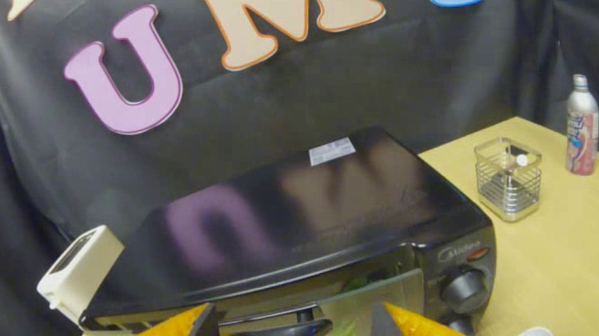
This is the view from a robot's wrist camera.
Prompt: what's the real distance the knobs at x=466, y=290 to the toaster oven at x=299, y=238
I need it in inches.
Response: 4.6 inches

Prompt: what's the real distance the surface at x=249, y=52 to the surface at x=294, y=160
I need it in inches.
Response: 14.0 inches

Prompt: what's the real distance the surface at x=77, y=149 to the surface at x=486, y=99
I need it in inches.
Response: 42.1 inches

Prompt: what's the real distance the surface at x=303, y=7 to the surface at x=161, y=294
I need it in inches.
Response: 23.2 inches

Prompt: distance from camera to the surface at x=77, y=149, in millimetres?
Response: 635 millimetres

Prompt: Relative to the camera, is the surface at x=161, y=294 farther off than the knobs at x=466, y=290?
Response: yes

